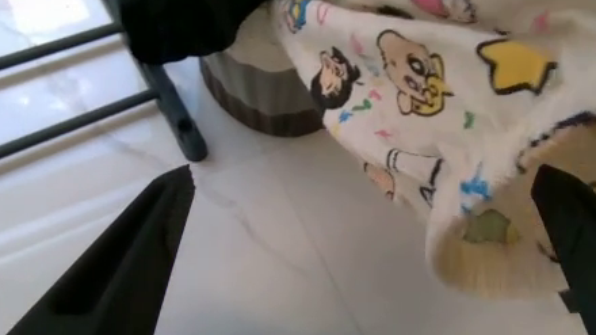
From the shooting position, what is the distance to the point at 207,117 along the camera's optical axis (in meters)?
0.768

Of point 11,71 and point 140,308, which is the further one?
point 11,71

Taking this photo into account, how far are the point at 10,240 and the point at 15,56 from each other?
0.298 metres

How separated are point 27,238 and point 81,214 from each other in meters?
0.078

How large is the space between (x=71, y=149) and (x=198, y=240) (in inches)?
10.14

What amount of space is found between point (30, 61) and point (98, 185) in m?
0.237

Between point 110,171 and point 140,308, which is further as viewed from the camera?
point 110,171

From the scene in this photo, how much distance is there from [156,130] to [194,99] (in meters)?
0.083

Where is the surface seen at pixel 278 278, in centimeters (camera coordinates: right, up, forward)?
(-3.0, -17.6, 69.3)

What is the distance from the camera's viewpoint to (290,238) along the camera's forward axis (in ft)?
2.352

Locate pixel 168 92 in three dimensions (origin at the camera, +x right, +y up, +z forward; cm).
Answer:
(-21.1, 12.2, 74.5)

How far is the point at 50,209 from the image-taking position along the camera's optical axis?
69.2 cm

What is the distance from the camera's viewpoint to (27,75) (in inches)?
29.88

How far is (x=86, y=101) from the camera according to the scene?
2.526ft

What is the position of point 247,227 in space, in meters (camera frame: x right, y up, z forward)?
(-0.080, -0.096, 0.712)

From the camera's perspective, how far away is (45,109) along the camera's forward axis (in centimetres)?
74.9

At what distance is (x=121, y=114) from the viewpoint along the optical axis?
760 mm

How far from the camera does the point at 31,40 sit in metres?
0.782

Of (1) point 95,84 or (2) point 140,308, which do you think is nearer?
(2) point 140,308

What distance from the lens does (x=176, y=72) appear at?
0.783 metres

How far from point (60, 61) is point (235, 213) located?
0.400 m
